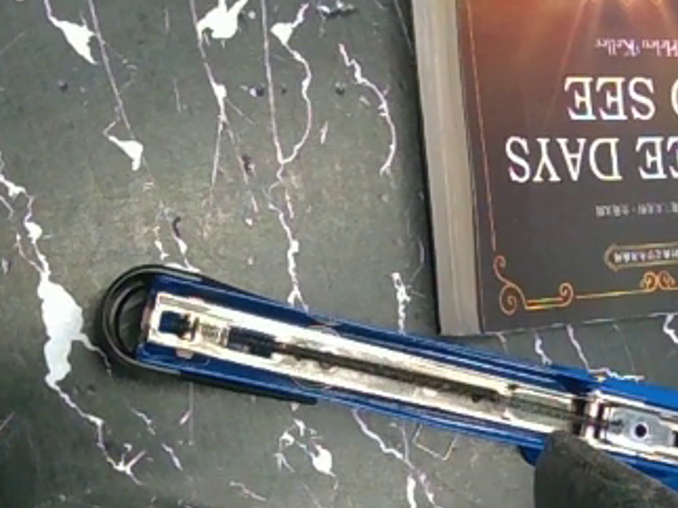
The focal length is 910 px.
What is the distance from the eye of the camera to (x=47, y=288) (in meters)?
0.245

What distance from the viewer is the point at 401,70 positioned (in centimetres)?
28.4

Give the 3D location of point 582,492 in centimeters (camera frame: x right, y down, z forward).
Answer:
(3.3, 3.3, 12.4)

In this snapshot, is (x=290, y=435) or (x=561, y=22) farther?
(x=561, y=22)

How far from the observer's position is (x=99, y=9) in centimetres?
25.7

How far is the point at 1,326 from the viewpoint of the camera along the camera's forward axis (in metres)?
0.240

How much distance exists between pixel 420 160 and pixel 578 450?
16.3 cm

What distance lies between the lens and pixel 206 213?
26.1 centimetres

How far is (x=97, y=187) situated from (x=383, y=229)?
85 millimetres

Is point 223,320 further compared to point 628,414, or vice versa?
point 628,414

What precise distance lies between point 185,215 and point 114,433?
6.5 cm

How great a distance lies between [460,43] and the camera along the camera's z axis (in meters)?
0.266

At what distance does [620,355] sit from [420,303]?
7.2 centimetres

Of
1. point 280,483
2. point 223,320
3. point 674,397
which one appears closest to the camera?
point 223,320

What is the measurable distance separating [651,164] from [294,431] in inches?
5.58

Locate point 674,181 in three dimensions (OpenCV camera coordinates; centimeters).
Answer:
(10.7, -2.2, 29.9)

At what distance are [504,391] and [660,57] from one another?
4.85 inches

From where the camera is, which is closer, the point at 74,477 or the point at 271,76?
the point at 74,477

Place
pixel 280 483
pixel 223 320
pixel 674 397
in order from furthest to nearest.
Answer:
1. pixel 674 397
2. pixel 280 483
3. pixel 223 320

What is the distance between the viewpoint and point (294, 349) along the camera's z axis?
0.781ft

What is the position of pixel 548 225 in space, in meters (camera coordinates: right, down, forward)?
(0.063, -0.008, 0.278)

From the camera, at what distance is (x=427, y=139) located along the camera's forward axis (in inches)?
10.95

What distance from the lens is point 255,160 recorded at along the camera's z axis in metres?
0.267
